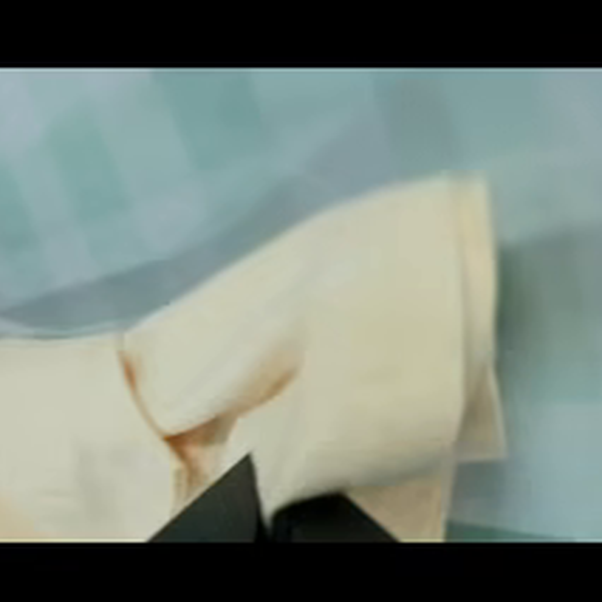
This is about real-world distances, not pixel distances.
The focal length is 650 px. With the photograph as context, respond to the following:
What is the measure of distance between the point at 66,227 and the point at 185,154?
0.09m

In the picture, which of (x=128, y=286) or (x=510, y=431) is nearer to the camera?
(x=510, y=431)

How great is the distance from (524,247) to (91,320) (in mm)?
198

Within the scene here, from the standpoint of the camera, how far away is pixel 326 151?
184 mm

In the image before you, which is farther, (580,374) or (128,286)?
(128,286)

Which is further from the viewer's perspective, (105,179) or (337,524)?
(105,179)

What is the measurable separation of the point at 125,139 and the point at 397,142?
0.11 m

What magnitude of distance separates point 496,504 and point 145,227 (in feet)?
0.51

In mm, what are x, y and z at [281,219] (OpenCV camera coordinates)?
(-6, -26, 205)

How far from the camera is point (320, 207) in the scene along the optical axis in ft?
0.64

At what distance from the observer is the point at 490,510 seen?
192 millimetres

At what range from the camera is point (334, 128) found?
0.589ft

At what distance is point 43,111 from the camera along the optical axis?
26.0cm

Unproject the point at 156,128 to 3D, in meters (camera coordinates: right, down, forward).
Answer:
(-0.049, -0.059, 0.223)

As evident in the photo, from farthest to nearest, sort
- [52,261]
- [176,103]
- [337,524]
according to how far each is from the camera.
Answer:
[52,261], [176,103], [337,524]

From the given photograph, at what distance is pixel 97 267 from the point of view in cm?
27.7

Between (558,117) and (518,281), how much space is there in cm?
3.9

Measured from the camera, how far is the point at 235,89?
19.5 cm

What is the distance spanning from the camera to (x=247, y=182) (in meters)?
0.21

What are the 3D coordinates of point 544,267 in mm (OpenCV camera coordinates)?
(57, -8, 158)

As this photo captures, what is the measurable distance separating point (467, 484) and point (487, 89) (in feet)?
0.36

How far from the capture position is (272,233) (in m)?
0.21

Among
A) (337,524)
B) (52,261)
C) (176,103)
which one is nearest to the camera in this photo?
(337,524)
